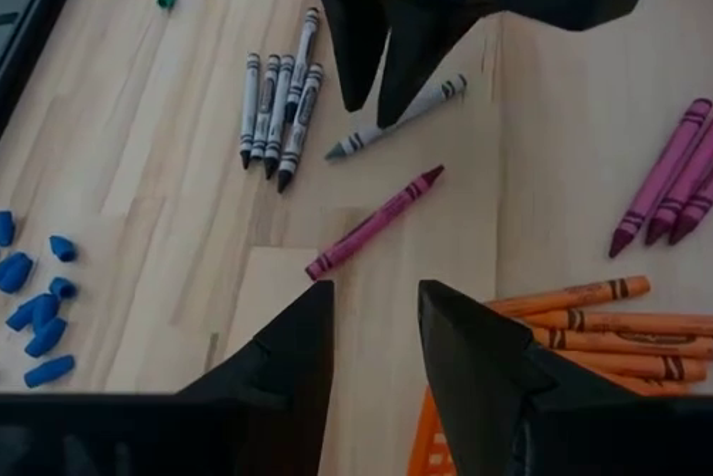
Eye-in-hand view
If a gripper meant to grasp the leftmost of the grey crayon at <435, 94> or the pink crayon at <669, 208> in the image slipped onto the other one, which did it end up grasping?
The pink crayon
If you extend the line from the pink crayon at <669, 208> through the grey crayon at <435, 94> beyond the grey crayon at <435, 94>, does it keep heading left or right horizontally?
Left
